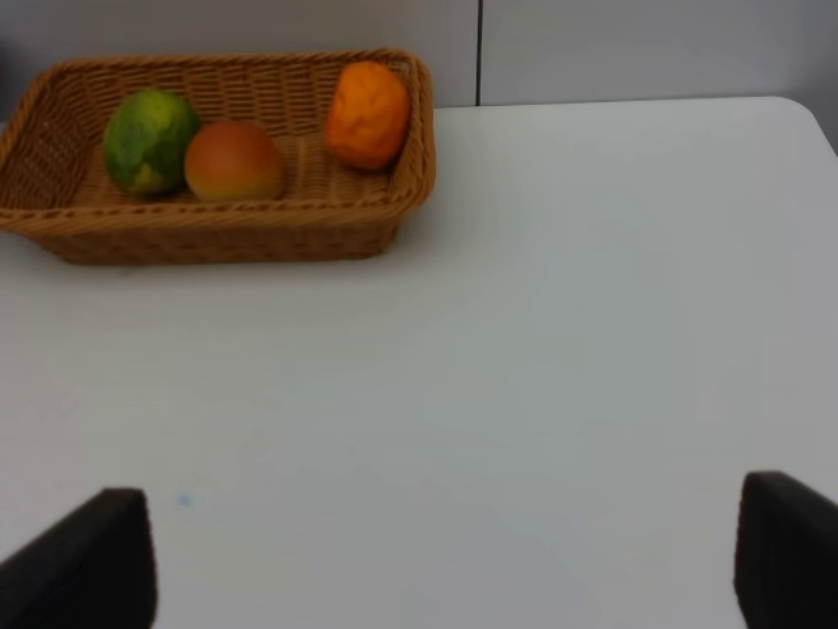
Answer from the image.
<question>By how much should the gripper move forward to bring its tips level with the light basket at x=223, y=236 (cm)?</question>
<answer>39.7 centimeters.</answer>
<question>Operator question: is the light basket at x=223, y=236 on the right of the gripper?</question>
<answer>Nope.</answer>
